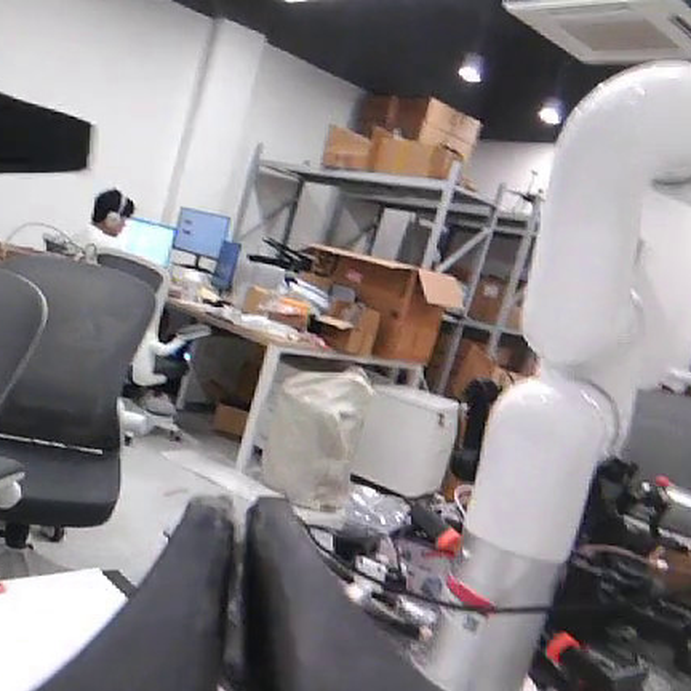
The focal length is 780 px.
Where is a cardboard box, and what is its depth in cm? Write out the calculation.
Location: (349, 147)
Endpoints: (326, 145), (369, 151)
Apparent span = √((369 - 326)² + (151 - 145)²) = 43 px
True span ≈ 32.9 cm
Depth = focal length · true span / apparent span = 780 · 32.9 / 43 = 596.8 cm
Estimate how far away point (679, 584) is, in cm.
113.2
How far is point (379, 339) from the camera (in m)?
4.582
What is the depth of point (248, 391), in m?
4.894
